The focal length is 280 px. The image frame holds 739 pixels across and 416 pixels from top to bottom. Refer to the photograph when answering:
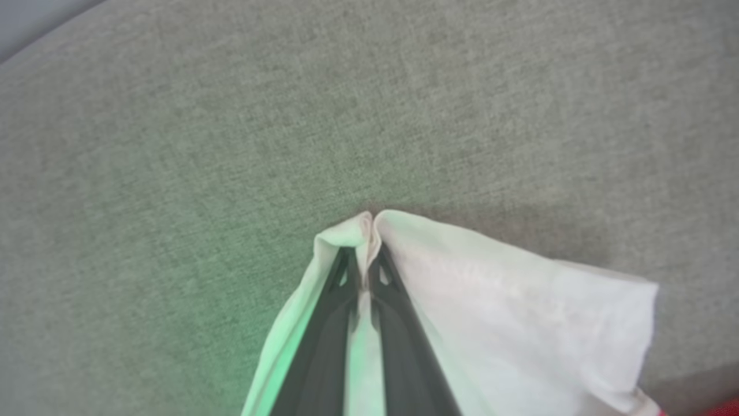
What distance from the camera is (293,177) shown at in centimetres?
10.9

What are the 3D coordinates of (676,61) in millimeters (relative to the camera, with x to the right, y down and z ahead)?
(107, -49, 92)

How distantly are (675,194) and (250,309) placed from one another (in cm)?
16.6

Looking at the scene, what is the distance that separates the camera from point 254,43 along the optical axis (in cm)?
9.9

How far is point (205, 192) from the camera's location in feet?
0.367

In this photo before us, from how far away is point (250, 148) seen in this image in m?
0.109

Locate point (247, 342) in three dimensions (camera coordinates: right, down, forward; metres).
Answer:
(-0.048, 0.057, 0.114)

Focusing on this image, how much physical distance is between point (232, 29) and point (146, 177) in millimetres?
67

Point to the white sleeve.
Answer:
(491, 300)

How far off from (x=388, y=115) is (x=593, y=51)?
7.3 centimetres

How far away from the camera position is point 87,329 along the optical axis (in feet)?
0.389

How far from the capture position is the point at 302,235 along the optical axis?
10.8cm

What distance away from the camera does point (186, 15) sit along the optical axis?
0.332ft

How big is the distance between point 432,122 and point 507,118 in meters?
0.027

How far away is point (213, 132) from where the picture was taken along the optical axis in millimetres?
108
